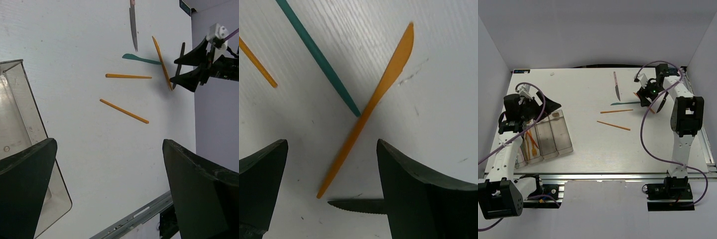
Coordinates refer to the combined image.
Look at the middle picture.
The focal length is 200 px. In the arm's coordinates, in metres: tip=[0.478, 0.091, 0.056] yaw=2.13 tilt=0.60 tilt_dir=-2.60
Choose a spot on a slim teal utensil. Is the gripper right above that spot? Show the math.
Slim teal utensil: at (319, 59)
Spot straight below the gripper: (333, 127)
Offset right in the image ≈ -0.011 m
Offset up in the image ≈ 0.062 m
Image right, in the arm's axes = (cos(yaw), sin(yaw)) = (cos(2.13), sin(2.13)) = (-0.531, 0.848)
Image up, in the arm's axes = (-sin(yaw), cos(yaw)) = (-0.848, -0.531)
Move = offset right * image right + offset up * image up = -0.011 * (-0.531, 0.848) + 0.062 * (-0.848, -0.531) = (-0.047, -0.042) m
New position = tip + move = (0.478, 0.091) + (-0.047, -0.042) = (0.431, 0.049) m
Distance to move = sqrt((-0.047)^2 + (-0.042)^2) = 0.063 m
Lined up (within 0.02 m)? 0.063 >= 0.02, so no
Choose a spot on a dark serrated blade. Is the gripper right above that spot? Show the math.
Dark serrated blade: at (354, 205)
Spot straight below the gripper: (333, 127)
Offset right in the image ≈ 0.023 m
Offset up in the image ≈ -0.091 m
Image right, in the arm's axes = (cos(yaw), sin(yaw)) = (cos(2.13), sin(2.13)) = (-0.531, 0.848)
Image up, in the arm's axes = (-sin(yaw), cos(yaw)) = (-0.848, -0.531)
Move = offset right * image right + offset up * image up = 0.023 * (-0.531, 0.848) + (-0.091) * (-0.848, -0.531) = (0.065, 0.068) m
New position = tip + move = (0.478, 0.091) + (0.065, 0.068) = (0.543, 0.159) m
Distance to move = sqrt(0.065^2 + 0.068^2) = 0.094 m
Lined up (within 0.02 m)? 0.094 >= 0.02, so no
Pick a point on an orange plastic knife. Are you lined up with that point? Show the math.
Orange plastic knife: at (379, 94)
Spot straight below the gripper: (333, 127)
Offset right in the image ≈ 0.043 m
Offset up in the image ≈ 0.032 m
Image right, in the arm's axes = (cos(yaw), sin(yaw)) = (cos(2.13), sin(2.13)) = (-0.531, 0.848)
Image up, in the arm's axes = (-sin(yaw), cos(yaw)) = (-0.848, -0.531)
Move = offset right * image right + offset up * image up = 0.043 * (-0.531, 0.848) + 0.032 * (-0.848, -0.531) = (-0.050, 0.019) m
New position = tip + move = (0.478, 0.091) + (-0.050, 0.019) = (0.428, 0.110) m
Distance to move = sqrt((-0.050)^2 + 0.019^2) = 0.053 m
Lined up (within 0.02 m)? 0.053 >= 0.02, so no
